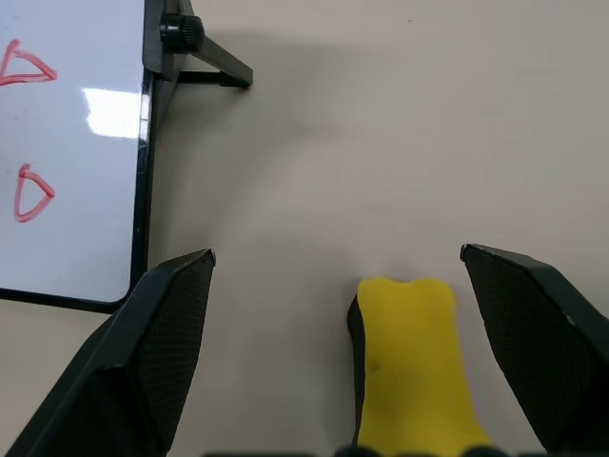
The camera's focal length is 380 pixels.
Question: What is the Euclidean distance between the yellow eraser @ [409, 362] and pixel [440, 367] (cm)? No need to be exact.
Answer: 1 centimeter

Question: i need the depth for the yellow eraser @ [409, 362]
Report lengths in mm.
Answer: 126 millimeters

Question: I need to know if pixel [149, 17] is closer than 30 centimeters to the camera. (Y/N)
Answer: Y

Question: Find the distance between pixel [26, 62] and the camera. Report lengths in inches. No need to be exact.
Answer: 6 inches

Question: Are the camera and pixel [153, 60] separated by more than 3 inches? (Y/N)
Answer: Y

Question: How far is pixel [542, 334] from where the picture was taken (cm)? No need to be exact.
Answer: 7 centimeters

